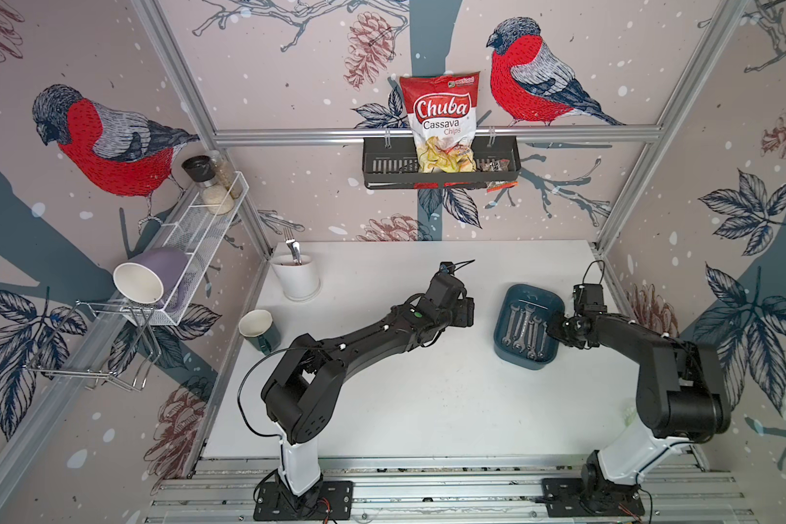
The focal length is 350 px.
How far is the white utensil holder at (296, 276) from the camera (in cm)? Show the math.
Physical size ≈ 14.2 cm
Edges: (290, 253), (302, 298)
Size in pixels = √((302 − 290)² + (298 − 253)²) = 47 px
Depth = focal length × physical size ÷ size in pixels = 350 × 14.2 ÷ 47 = 105.7 cm
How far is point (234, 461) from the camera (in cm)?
82.4
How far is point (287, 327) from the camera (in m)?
1.044
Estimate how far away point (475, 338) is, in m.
0.987
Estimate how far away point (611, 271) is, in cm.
122.5
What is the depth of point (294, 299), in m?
1.089
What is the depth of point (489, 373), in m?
0.939
